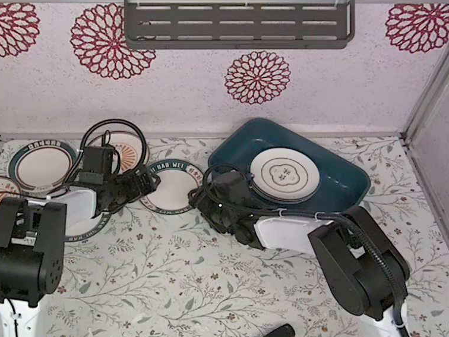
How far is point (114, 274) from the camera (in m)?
0.974
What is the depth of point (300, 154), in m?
1.161
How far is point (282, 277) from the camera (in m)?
0.968
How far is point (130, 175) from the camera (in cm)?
98.4
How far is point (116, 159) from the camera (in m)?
0.937
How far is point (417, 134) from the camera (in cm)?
125.7
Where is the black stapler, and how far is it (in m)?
(287, 332), 0.849 m
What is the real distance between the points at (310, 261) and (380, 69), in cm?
53.8
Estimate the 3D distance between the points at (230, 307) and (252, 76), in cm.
58.9
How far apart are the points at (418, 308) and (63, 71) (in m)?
0.985
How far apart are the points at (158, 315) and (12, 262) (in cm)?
40.3
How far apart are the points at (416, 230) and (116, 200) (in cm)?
70.7
